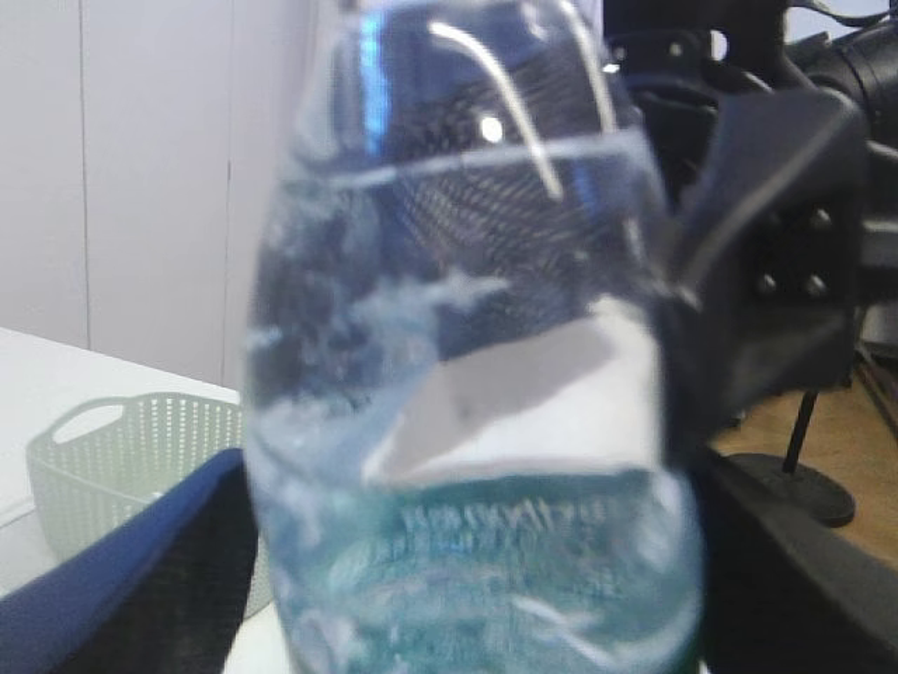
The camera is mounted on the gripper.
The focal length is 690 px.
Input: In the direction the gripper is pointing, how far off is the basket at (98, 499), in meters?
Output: around 0.283 m
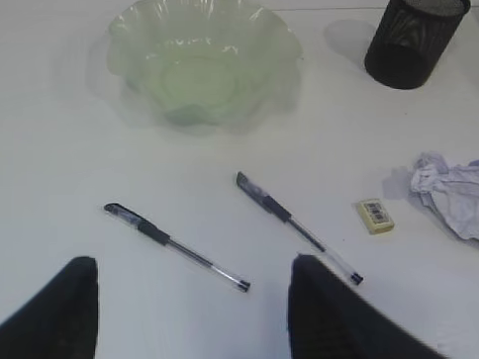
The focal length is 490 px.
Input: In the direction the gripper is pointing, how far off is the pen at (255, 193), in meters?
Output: around 0.332 m
